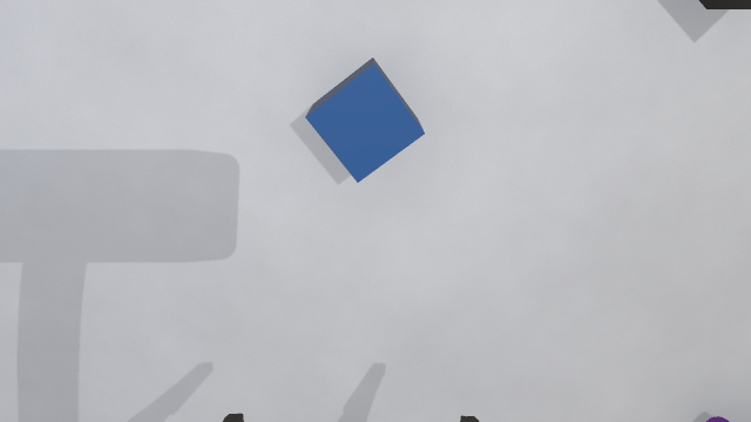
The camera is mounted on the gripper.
(1) Where do I need to move, side to side and up and down, to be pointing at the block located at x=365, y=121? Answer in inches. Answer in a sentence.
Solution: Move the gripper 0.1 inches to the right and 3.1 inches up.
(2) Where do I need to move, side to side and up and down, to be pointing at pixel x=650, y=118? Answer in inches. Answer in a sentence.
Solution: Move the gripper 4.7 inches to the right and 2.8 inches up.
(3) Where do I need to move, side to side and up and down, to be pointing at pixel x=142, y=167? Answer in inches. Answer in a sentence.
Solution: Move the gripper 3.7 inches to the left and 2.1 inches up.
(4) What's the distance between the gripper's fingertips and pixel x=285, y=292? Answer in inches. Tell me briefly.
Solution: Roughly 3.9 inches.
